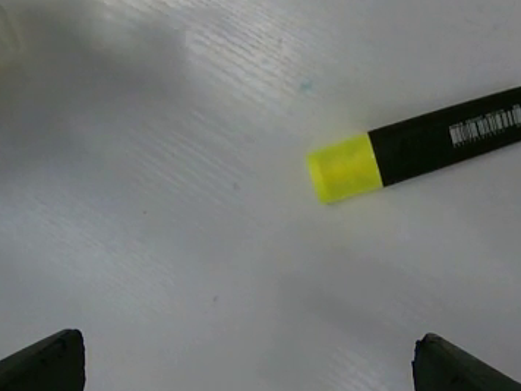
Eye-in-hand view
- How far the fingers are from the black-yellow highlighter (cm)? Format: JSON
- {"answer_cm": 16}
